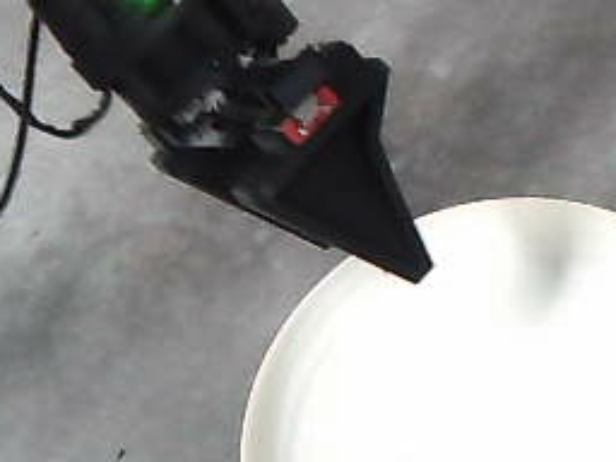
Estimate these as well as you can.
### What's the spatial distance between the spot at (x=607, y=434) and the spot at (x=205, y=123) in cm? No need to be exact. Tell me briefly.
approx 20 centimetres

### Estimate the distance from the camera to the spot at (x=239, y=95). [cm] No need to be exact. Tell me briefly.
Maybe 35 centimetres.

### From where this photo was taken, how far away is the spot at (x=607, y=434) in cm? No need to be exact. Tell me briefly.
It's 41 centimetres away.

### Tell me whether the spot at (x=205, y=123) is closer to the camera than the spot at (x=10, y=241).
yes

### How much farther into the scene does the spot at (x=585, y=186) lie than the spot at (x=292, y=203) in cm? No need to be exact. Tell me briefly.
About 14 centimetres further away.

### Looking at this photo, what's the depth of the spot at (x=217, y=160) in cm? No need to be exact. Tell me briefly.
The depth is 36 centimetres.

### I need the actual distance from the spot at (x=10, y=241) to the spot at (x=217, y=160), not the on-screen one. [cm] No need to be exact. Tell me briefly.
Around 31 centimetres, point to point.

